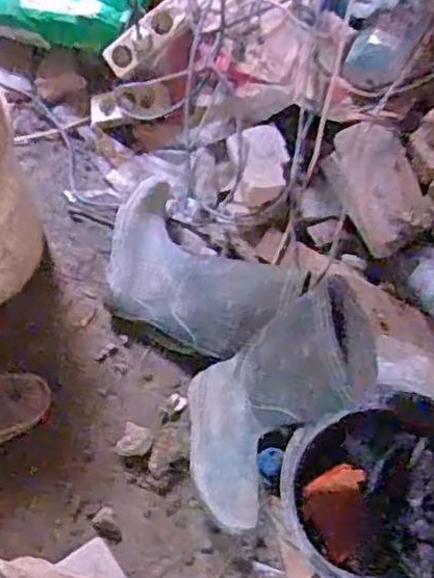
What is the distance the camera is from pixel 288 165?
113.9 cm

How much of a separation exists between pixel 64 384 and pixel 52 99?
1.936 ft

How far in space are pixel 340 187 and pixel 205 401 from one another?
1.304ft

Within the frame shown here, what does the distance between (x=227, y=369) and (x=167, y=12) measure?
601mm

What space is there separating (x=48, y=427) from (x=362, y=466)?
0.510 metres

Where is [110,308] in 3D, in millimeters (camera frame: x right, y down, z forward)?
(-189, 35, 1193)

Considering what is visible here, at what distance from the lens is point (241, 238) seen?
3.862 ft

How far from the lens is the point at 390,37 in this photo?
106.0 centimetres

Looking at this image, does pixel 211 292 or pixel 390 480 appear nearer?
pixel 390 480

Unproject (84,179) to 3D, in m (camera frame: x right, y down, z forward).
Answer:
(-0.262, -0.215, 1.338)

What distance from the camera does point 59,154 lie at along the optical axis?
4.401 ft

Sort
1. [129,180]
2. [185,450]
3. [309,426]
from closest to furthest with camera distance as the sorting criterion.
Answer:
1. [309,426]
2. [185,450]
3. [129,180]

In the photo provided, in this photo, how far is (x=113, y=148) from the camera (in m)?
1.302

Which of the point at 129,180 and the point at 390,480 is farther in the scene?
the point at 129,180

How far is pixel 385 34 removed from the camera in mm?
1060

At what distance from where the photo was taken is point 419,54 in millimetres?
1071

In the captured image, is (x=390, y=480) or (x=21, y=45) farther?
(x=21, y=45)

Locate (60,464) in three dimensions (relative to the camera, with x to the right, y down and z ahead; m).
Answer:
(-0.255, 0.287, 1.085)

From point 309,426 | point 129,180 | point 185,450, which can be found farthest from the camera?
point 129,180

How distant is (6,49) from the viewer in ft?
4.463

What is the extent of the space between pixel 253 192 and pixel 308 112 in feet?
0.493

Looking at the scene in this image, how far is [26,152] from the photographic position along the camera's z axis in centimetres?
135.1

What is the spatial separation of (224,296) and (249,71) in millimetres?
372
